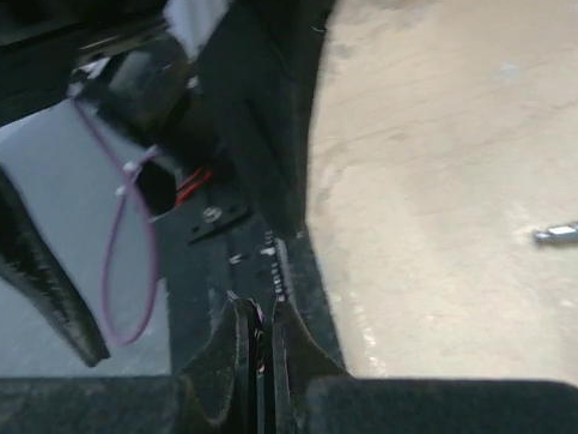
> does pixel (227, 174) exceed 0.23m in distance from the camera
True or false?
true
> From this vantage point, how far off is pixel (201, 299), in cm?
43.2cm
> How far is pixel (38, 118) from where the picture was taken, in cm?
75.5cm
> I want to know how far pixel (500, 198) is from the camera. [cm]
34.2cm
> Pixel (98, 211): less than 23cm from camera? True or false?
false
